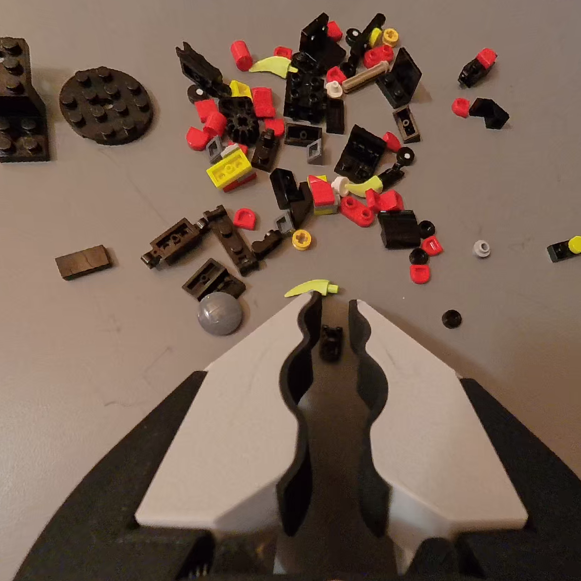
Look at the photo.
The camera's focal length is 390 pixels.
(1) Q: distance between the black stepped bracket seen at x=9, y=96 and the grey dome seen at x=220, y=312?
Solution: That's roughly 10.2 centimeters.
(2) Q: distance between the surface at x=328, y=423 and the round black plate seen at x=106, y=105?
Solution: That's roughly 15.1 centimeters.
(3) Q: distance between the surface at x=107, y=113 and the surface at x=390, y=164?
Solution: That's roughly 11.6 centimeters.
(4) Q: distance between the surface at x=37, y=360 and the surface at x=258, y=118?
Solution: That's roughly 12.6 centimeters.
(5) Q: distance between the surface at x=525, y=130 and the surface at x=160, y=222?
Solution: That's roughly 18.1 centimeters.
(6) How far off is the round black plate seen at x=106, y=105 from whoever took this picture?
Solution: That's 17.5 centimeters.
